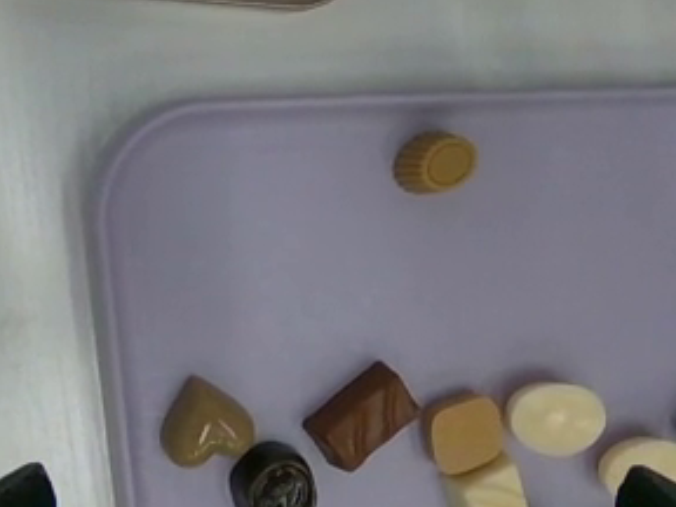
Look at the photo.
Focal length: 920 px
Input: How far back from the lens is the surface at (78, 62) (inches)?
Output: 10.7 in
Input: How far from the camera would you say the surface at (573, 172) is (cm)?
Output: 33.7 cm
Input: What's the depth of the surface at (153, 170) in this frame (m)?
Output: 0.280 m
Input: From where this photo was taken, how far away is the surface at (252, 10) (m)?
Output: 0.288 m
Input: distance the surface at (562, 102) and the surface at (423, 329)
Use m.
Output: 0.094 m
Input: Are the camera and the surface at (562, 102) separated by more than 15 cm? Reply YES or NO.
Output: YES
